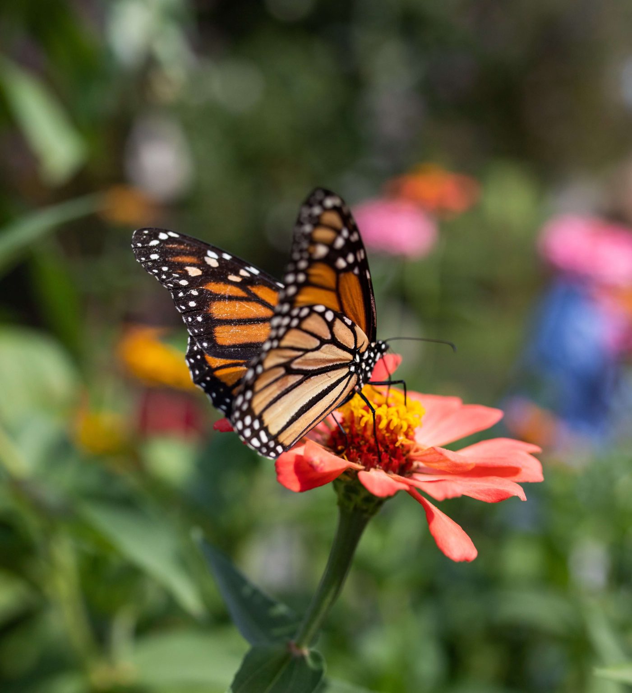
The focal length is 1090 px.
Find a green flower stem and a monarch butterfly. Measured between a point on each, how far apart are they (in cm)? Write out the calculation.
Green flower stem: at (333, 571), depth ≈ 23.0 cm
Monarch butterfly: at (275, 323), depth ≈ 25.1 cm
Offset in the image plane ≈ 5.5 cm
Depth offset = 25.1 − 23.0 = 2.1 cm
Distance = √(offset in the image plane² + depth offset²) = √(5.5² + 2.1²) = 5.9 cm
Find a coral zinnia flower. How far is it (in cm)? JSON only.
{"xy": [413, 455], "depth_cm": 26.6}
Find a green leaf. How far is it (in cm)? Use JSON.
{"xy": [147, 548], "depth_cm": 27.4}
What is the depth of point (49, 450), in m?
0.321
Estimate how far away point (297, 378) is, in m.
0.269
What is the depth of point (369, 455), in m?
0.261
